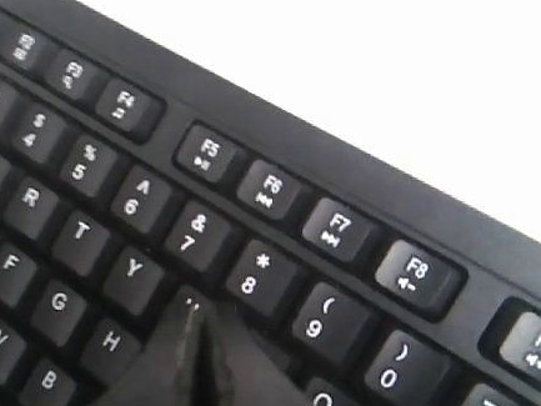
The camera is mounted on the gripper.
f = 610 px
wrist cam: the keyboard seen at (24, 178) above or below the jaws' center line, how far
No need to be exact.
up by 2 cm
Can you see if the keyboard seen at (24, 178) is left of the fingertips? Return a boolean.
true
How far in front of the tool tip does the keyboard seen at (24, 178) sit along the gripper's axis, ignoring sideways offset? No need to be exact.
around 7 cm
